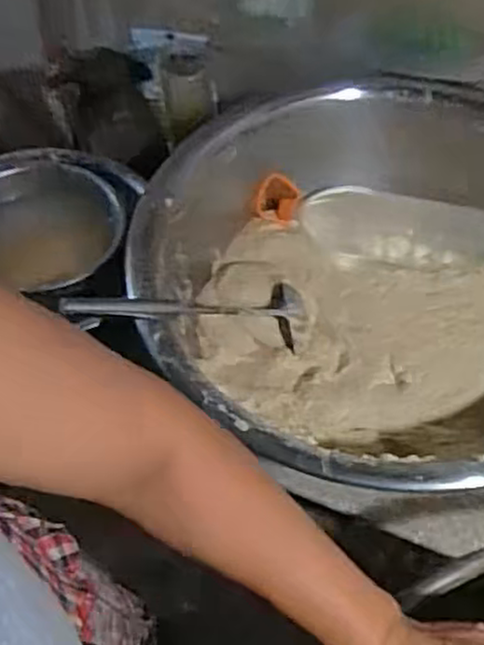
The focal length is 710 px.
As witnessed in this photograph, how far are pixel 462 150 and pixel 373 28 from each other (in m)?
0.225

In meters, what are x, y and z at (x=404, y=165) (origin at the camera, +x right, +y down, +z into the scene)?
(0.231, -0.214, 1.034)

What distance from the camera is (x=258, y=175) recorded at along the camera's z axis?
1.046 metres

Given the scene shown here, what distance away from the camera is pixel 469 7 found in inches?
39.56

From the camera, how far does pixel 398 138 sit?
1025 millimetres

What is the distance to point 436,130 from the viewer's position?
1.006 m

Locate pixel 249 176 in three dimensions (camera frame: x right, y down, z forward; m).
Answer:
(0.014, -0.197, 1.049)

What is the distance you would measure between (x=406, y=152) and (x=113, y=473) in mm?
780

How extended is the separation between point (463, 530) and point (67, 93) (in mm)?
771

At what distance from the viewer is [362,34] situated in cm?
108.6

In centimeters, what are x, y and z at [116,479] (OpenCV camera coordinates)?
(-6.8, 8.7, 38.5)

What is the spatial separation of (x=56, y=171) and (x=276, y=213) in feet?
0.988

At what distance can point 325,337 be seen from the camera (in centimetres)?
92.3

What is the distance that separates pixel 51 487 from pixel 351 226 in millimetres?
725

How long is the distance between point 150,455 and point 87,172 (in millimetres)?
707

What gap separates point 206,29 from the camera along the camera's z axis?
1.137 m

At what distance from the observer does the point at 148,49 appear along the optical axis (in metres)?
1.175

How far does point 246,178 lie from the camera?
3.450 ft
